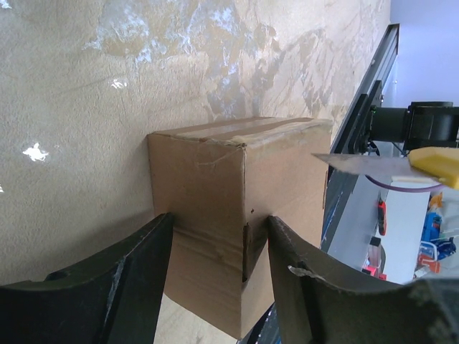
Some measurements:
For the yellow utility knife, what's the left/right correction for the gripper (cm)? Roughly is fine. right 7
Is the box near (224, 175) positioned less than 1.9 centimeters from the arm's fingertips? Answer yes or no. no
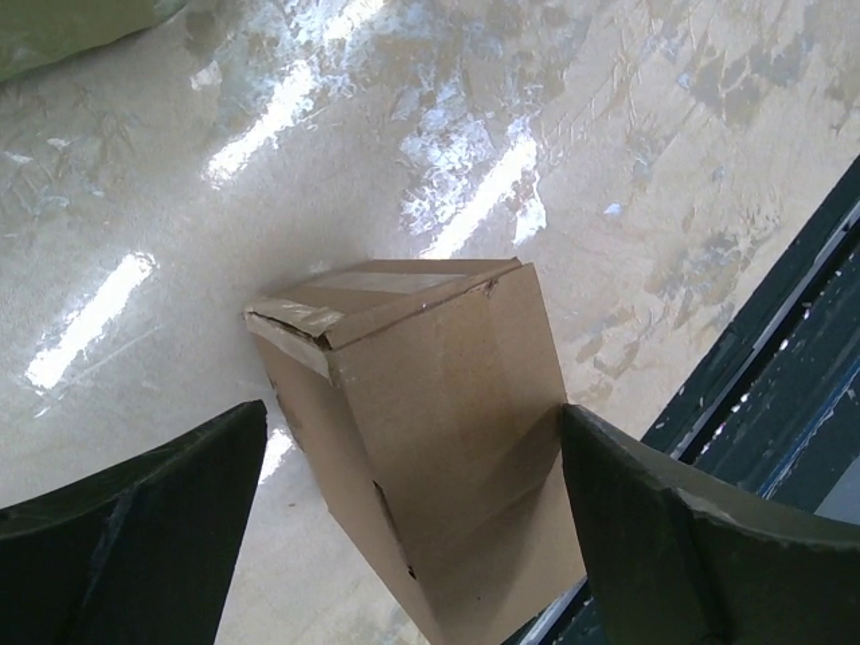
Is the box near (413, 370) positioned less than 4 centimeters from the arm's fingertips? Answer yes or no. yes
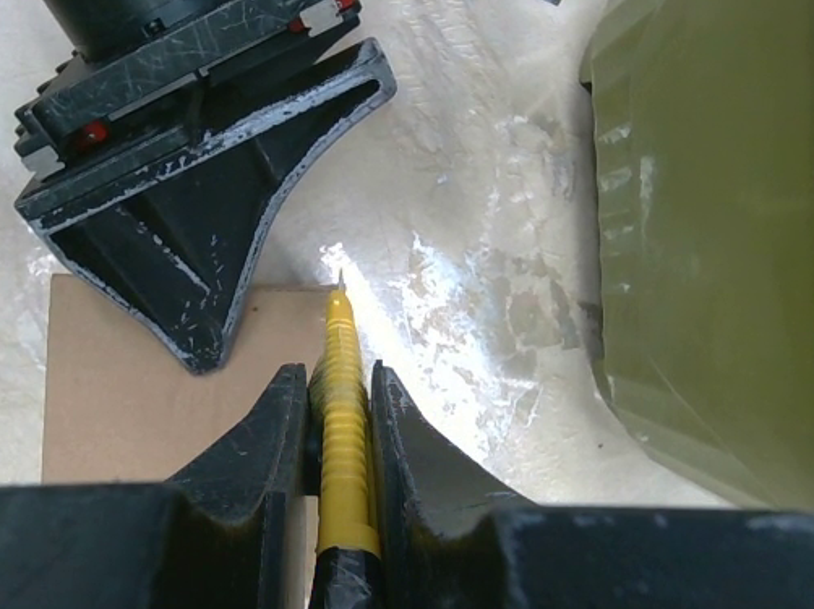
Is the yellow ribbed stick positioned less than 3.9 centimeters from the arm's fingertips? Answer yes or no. no
